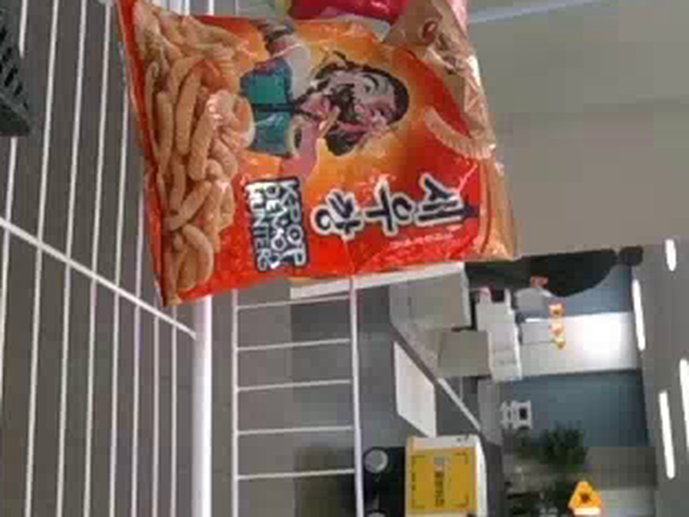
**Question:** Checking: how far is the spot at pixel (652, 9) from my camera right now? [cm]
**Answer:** It's about 164.2cm away.

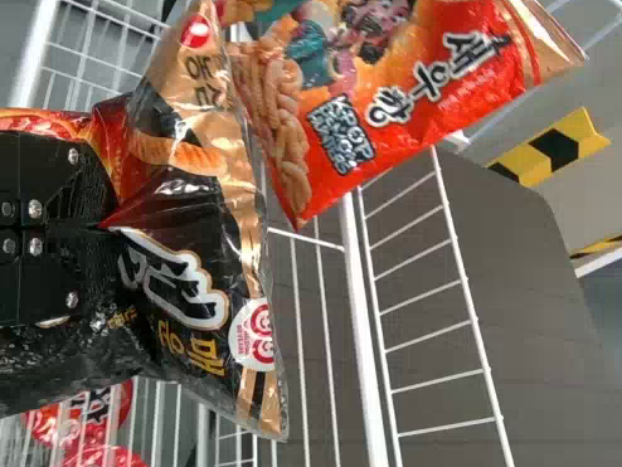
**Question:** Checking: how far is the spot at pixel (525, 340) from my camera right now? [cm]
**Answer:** It's about 80.8cm away.

